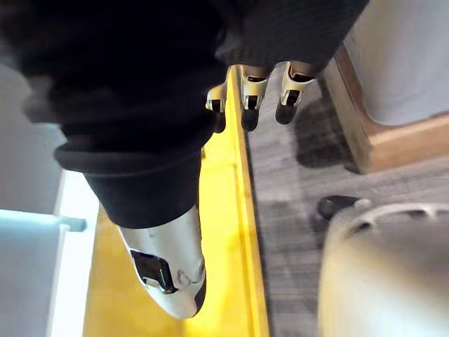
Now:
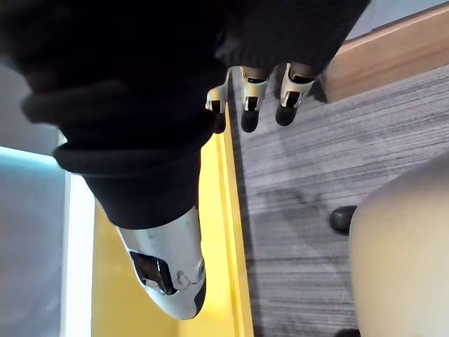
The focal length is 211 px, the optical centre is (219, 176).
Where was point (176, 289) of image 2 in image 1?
on the gripper
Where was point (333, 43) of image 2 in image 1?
on the gripper
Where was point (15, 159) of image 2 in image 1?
[44, 225]
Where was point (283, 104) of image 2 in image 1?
on the gripper
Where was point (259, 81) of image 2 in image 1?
on the gripper
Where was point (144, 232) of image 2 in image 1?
on the gripper
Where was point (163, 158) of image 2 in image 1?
on the gripper
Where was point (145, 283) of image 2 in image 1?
on the gripper
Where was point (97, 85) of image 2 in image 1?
on the gripper
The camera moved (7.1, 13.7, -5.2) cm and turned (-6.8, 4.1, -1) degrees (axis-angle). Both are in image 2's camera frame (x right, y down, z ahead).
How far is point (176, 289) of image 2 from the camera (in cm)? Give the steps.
Same point in image 1: it moves with the camera, so can't triangulate
Depth by eye: about 6.6 cm
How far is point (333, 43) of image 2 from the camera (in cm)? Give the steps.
Same point in image 1: it moves with the camera, so can't triangulate
Depth by eye: about 6.8 cm
